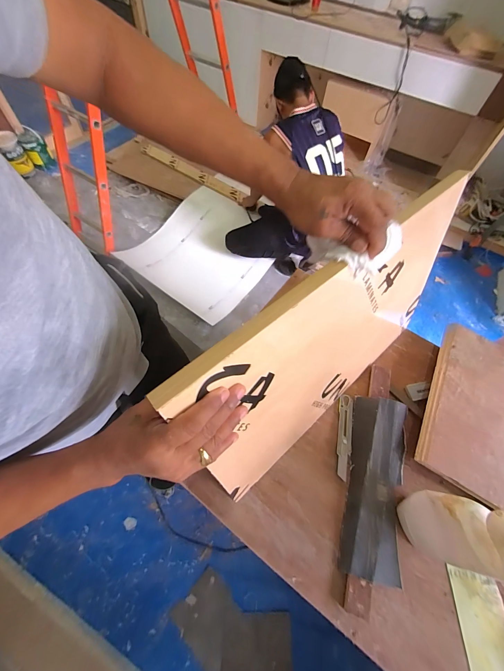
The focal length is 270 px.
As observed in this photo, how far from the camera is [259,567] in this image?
42.73 inches

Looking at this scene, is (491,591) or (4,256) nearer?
(4,256)

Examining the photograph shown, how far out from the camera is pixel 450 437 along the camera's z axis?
51.6 centimetres

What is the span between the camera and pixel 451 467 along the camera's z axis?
0.489 meters

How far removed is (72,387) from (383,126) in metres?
2.851

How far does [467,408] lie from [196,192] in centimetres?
207.3

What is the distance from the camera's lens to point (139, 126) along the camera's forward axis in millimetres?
309

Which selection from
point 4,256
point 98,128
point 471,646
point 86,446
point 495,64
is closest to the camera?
point 4,256

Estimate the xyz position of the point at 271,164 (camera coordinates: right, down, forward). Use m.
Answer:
(0.022, -0.195, 0.306)

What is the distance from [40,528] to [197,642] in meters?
0.720

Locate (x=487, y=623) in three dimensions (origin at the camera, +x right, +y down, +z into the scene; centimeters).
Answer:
(38.3, 46.8, 43.9)

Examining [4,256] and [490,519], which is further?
[490,519]

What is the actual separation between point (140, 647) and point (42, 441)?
114.1cm

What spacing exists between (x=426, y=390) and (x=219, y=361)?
1.885 ft

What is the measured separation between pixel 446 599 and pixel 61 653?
1200 mm

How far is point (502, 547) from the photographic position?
31.0cm

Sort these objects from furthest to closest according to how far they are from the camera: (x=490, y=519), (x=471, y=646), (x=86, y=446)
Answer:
(x=471, y=646) > (x=490, y=519) > (x=86, y=446)

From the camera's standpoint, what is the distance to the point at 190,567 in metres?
1.043

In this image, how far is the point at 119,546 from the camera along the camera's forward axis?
41.14 inches

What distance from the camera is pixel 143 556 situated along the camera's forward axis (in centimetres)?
104.1

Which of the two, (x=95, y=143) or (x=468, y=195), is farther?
(x=468, y=195)

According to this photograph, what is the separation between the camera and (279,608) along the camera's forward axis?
3.314 ft

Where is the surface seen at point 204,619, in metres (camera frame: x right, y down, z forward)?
(-0.170, 1.018, 0.965)
